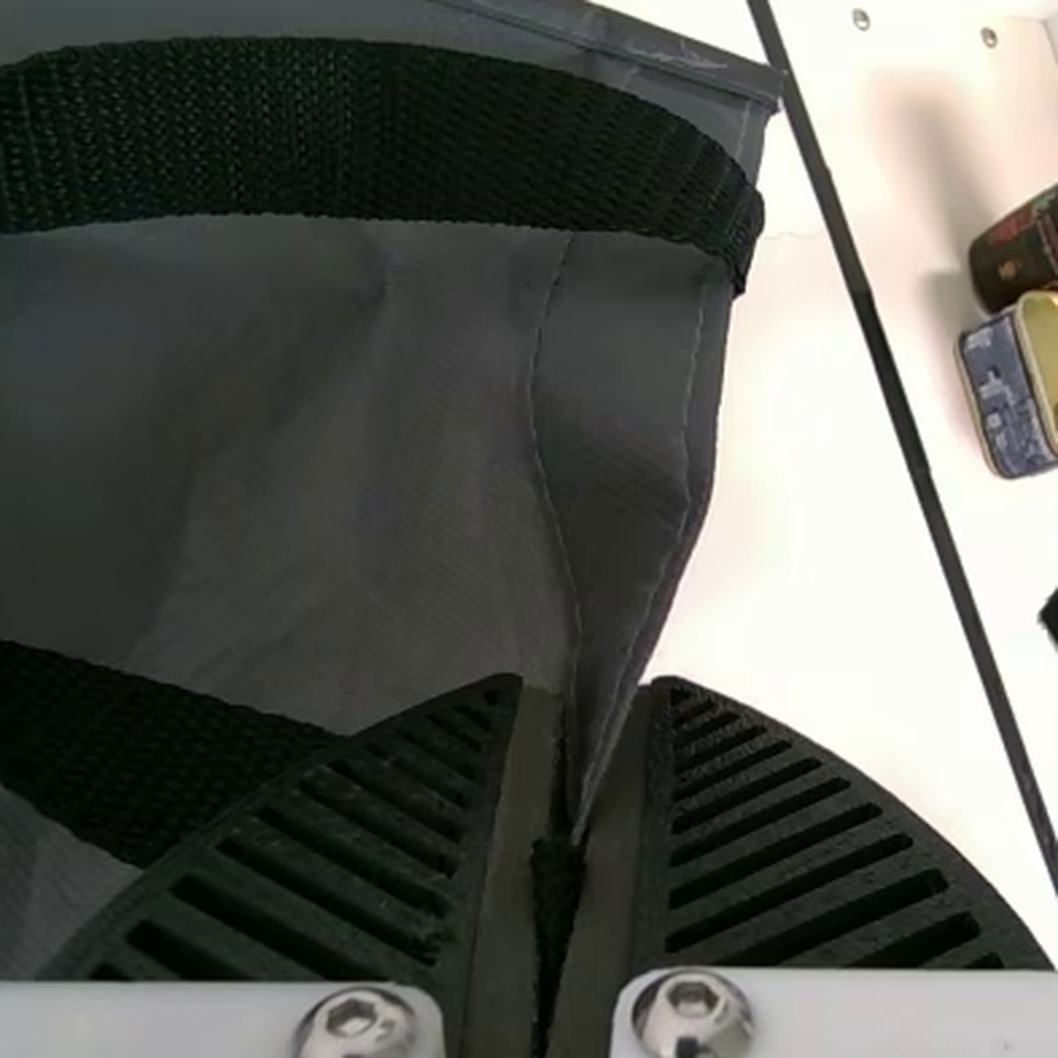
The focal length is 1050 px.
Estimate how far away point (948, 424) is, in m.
0.60
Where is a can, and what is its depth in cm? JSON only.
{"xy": [1021, 359], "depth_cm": 58.2}
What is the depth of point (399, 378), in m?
0.28
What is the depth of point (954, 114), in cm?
66.6
